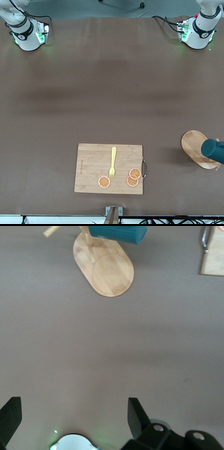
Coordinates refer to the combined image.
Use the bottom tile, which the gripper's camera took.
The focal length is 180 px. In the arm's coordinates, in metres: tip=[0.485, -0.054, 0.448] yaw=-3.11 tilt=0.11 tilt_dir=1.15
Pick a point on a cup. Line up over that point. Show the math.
Cup: at (120, 233)
Spot straight below the gripper: (89, 333)
Error right in the image ≈ 0.068 m
Error up in the image ≈ 0.223 m
Image right, in the arm's axes = (cos(yaw), sin(yaw)) = (cos(-3.11), sin(-3.11)) = (-1.000, -0.032)
Image up, in the arm's axes = (-sin(yaw), cos(yaw)) = (0.032, -1.000)
Move = error right × image right + error up × image up = 0.068 × (-1.000, -0.032) + 0.223 × (0.032, -1.000) = (-0.061, -0.225) m
Target = tip + move = (0.485, -0.054) + (-0.061, -0.225) = (0.424, -0.279) m
Distance to move = √((-0.061)² + (-0.225)²) = 0.233 m
Lined up to begin with (within 0.02 m)? 0.233 ≥ 0.02, so no
